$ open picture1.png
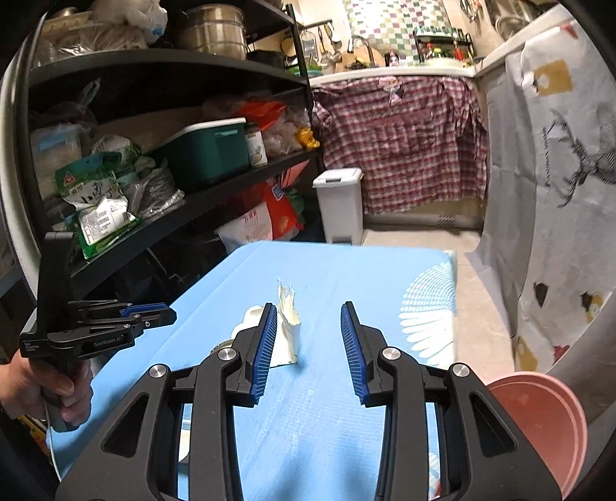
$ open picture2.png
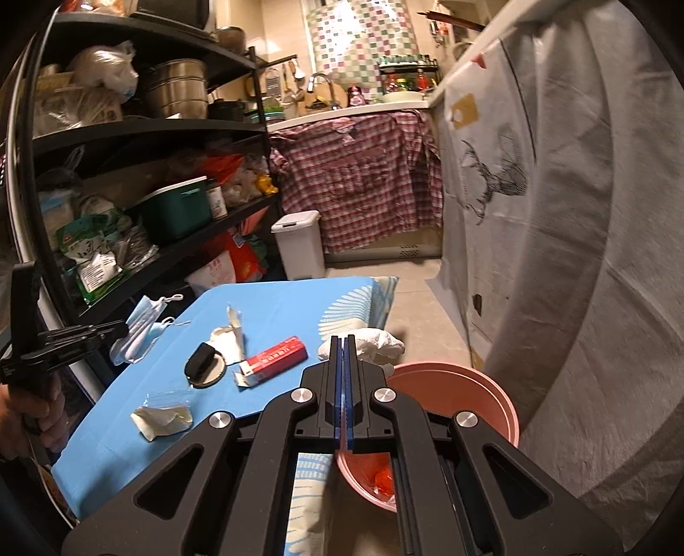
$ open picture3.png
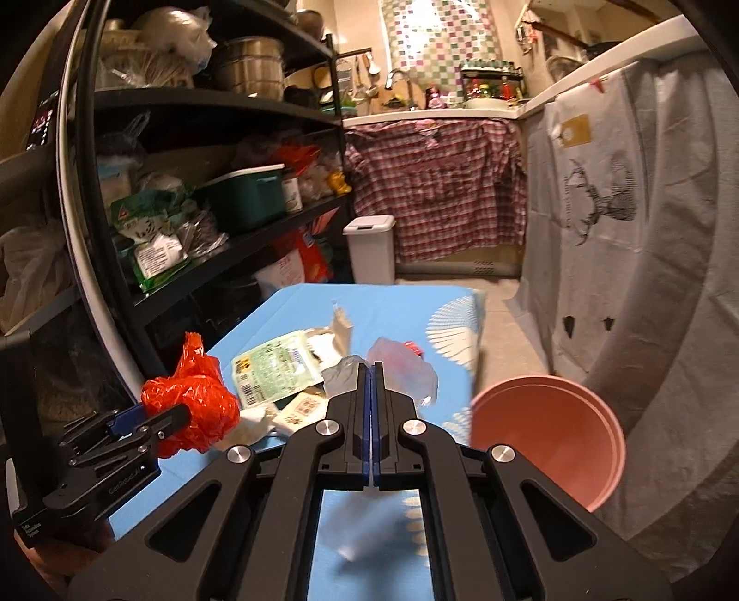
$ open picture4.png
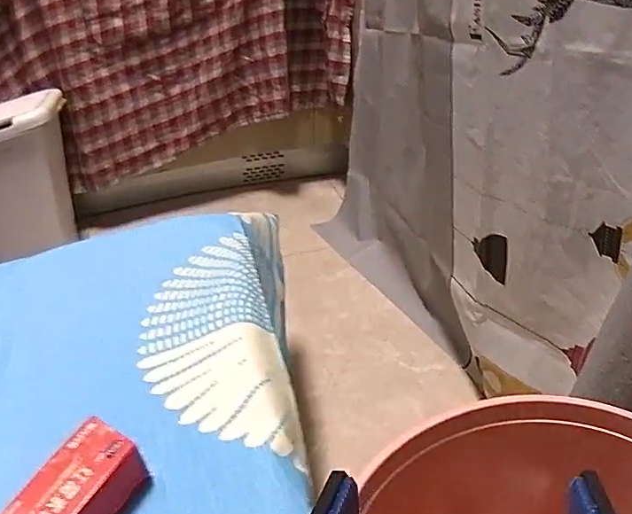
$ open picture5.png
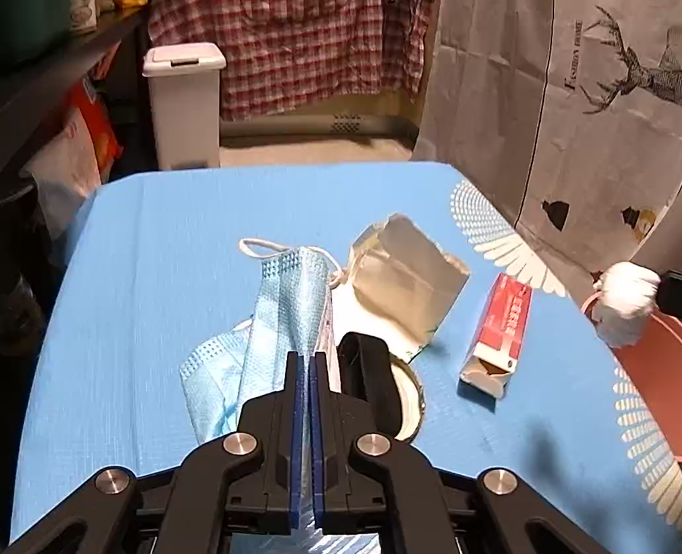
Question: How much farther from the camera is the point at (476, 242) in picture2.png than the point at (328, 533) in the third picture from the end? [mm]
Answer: 344mm

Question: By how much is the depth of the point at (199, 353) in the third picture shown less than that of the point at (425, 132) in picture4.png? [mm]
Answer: 496mm

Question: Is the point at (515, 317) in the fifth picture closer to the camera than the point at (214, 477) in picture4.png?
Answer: No

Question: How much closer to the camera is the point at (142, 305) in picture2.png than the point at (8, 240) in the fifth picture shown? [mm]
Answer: 125mm

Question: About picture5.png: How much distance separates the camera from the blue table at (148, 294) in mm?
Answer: Approx. 298mm

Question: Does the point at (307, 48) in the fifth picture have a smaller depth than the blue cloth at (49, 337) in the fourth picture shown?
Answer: No

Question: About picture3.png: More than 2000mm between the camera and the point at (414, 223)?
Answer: No

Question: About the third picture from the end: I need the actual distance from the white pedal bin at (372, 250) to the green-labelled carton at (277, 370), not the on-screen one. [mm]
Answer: Approx. 879mm

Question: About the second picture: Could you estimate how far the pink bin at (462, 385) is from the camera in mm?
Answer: Approx. 366mm

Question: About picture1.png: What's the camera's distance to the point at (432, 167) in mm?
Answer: Approx. 928mm

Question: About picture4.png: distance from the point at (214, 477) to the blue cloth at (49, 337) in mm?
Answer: Approx. 181mm

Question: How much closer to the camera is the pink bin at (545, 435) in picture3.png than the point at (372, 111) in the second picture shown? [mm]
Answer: 660mm

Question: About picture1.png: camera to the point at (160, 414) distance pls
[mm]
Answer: Approx. 42mm

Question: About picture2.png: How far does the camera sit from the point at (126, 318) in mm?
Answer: Approx. 554mm

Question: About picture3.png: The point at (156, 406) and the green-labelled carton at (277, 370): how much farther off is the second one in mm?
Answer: Approx. 209mm

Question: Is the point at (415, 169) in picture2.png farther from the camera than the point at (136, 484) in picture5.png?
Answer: Yes

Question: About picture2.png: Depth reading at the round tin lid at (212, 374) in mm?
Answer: Approx. 375mm

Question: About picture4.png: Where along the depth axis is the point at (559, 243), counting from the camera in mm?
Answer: Approx. 469mm

